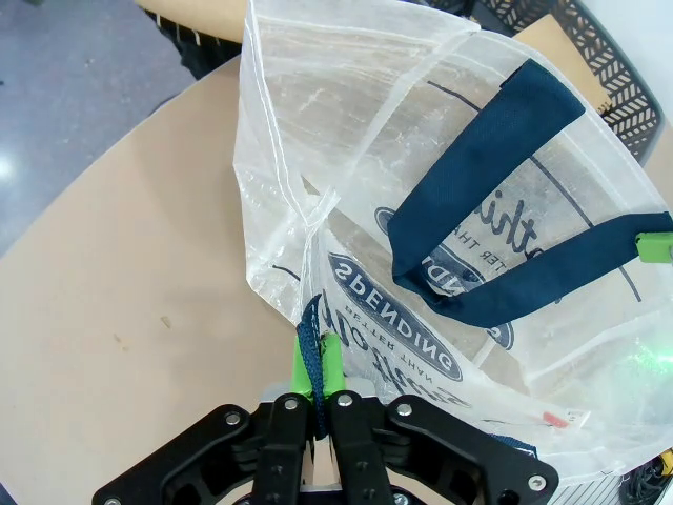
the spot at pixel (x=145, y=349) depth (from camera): 338mm
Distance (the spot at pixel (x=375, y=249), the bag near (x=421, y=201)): 62mm
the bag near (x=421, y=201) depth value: 223mm
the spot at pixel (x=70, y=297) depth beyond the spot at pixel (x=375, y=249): 57mm
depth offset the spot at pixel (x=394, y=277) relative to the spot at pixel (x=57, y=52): -934mm
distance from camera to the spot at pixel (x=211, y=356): 346mm
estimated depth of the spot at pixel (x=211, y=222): 357mm
